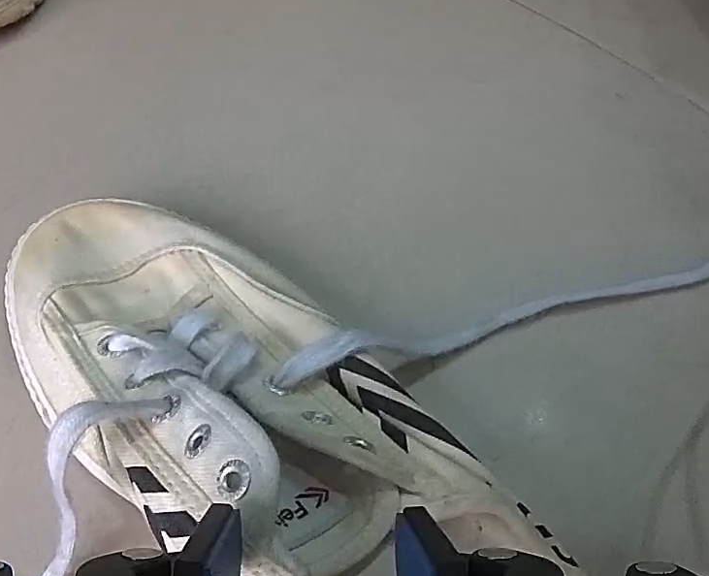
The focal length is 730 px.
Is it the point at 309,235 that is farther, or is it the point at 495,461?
the point at 309,235

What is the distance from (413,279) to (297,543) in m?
0.141

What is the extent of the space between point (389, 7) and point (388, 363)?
280 mm

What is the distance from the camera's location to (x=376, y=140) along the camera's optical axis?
1.186ft

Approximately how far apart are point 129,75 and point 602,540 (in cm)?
33.3

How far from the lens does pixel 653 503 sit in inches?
9.67

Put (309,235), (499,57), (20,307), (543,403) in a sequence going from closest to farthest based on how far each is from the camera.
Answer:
1. (20,307)
2. (543,403)
3. (309,235)
4. (499,57)

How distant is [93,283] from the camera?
0.809 ft

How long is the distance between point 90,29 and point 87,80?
0.198 ft

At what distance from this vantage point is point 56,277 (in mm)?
243

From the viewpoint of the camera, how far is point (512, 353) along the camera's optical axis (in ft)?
0.930

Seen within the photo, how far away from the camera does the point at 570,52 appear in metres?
0.446

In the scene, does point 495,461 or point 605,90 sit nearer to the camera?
point 495,461

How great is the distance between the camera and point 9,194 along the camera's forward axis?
31.7 centimetres

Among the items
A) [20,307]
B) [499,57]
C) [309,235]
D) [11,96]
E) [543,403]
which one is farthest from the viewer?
[499,57]

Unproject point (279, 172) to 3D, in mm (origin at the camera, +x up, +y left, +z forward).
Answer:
(55, 35, 339)

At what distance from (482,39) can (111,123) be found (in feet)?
0.768

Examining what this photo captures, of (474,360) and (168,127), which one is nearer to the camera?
(474,360)

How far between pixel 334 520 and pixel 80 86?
0.292 metres

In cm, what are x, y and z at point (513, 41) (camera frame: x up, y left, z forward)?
(16.0, -10.3, 44.4)

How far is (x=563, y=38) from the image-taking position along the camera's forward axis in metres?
0.457

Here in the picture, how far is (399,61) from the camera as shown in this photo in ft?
1.354

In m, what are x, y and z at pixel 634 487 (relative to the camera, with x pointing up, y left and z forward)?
(-0.072, -0.105, 0.250)
